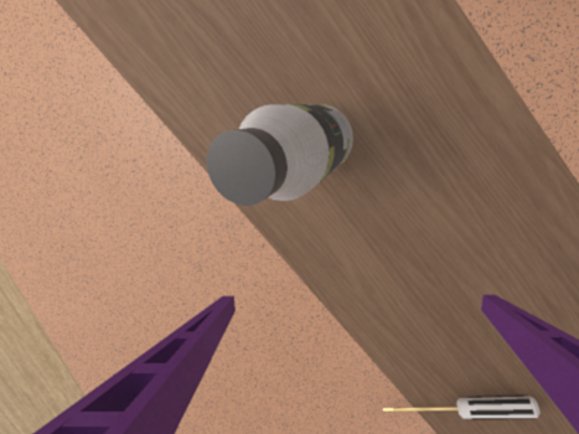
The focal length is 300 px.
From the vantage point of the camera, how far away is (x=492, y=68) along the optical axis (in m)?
0.176

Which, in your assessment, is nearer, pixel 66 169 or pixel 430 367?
pixel 430 367

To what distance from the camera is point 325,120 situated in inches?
6.60

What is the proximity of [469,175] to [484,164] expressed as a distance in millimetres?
12

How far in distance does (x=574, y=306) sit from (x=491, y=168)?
12.7 cm

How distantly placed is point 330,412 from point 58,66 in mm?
430

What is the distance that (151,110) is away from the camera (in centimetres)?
27.9

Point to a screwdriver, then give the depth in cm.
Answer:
(487, 407), 23.8 cm

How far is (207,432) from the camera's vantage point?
426 mm

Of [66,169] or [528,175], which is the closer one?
[528,175]

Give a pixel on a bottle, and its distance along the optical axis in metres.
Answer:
[279, 154], 0.124 metres

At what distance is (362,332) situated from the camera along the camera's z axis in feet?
0.907

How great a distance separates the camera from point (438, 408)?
26.2cm

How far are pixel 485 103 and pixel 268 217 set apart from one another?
7.26 inches

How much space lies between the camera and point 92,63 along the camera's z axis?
0.284m

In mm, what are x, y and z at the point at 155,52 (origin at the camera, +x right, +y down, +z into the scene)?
(-102, -128, 259)

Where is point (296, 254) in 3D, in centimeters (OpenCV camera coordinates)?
(0.9, 3.5, 27.4)

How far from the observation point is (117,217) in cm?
33.9
